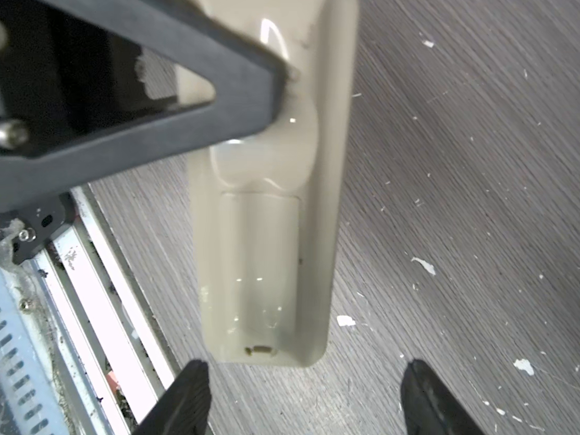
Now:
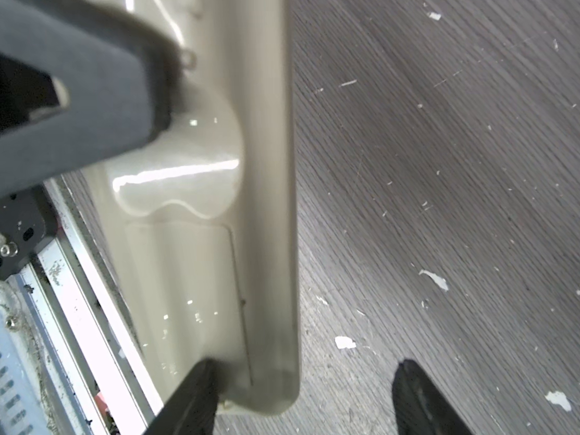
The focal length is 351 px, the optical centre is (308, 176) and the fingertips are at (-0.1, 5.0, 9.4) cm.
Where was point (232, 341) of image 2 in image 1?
[287, 293]
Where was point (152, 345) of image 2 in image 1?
[221, 295]
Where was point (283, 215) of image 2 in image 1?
[337, 193]
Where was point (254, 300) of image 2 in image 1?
[307, 260]
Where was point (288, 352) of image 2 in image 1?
[325, 307]
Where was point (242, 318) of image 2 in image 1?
[298, 274]
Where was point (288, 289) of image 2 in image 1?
[331, 254]
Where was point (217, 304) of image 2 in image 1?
[281, 262]
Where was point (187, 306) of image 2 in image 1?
[256, 263]
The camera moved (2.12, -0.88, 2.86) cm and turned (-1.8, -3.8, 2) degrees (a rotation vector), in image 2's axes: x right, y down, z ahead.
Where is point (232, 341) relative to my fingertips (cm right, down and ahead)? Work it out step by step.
In image 1: (287, 293)
Lens distortion: small
Without the rotation = (287, 293) rotated by (1.8, 3.8, -2) degrees = (314, 281)
Disparity in x = 314 − 232 = 82 px
Pixels from centre = 314 − 308 = 6 px
Depth = (focal length × move right − pixels from centre × move ahead) ÷ disparity = (351 × 2.12 − 6 × 2.86) ÷ 82 = (744.12 − 17.16) ÷ 82 = 726.96 ÷ 82 = 8.9 cm
Right of the camera ≈ -1.9 cm
Down from the camera ≈ 3.9 cm
Offset = (right, down, depth) − fingertips = (-1.9, 3.9, 8.9) − (-0.1, 5.0, 9.4) = (-1.8, -1.1, -0.5) cm
Would the fingertips close on that exact spot? maybe
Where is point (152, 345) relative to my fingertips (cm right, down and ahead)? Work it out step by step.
In image 1: (221, 295)
Lens distortion: small
Without the rotation = (221, 295) rotated by (1.8, 3.8, -2) degrees = (250, 284)
Disparity in x = 250 − 152 = 98 px
Pixels from centre = 250 − 308 = -58 px
Depth = (focal length × move right − pixels from centre × move ahead) ÷ disparity = (351 × 2.12 − (-58) × 2.86) ÷ 98 = (744.12 − (-165.88)) ÷ 98 = 910 ÷ 98 = 9.3 cm
Right of the camera ≈ -4.1 cm
Down from the camera ≈ 4.2 cm
Offset = (right, down, depth) − fingertips = (-4.1, 4.2, 9.3) − (-0.1, 5.0, 9.4) = (-4.0, -0.8, -0.1) cm
Would the fingertips close on that exact spot? maybe
